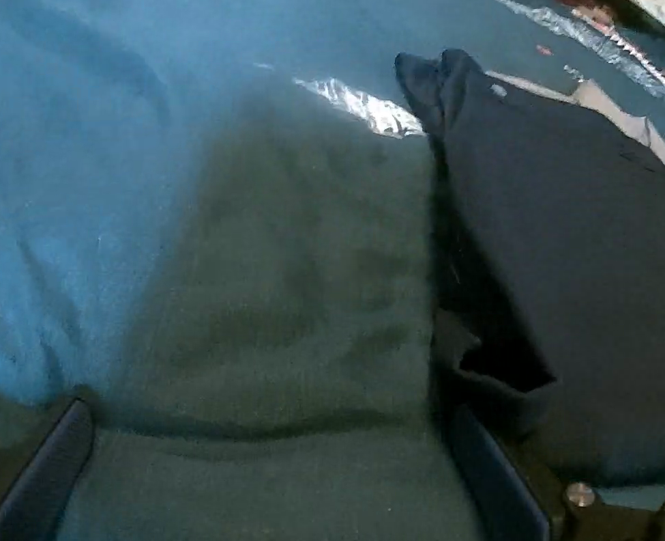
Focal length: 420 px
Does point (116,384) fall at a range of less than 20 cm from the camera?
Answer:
yes
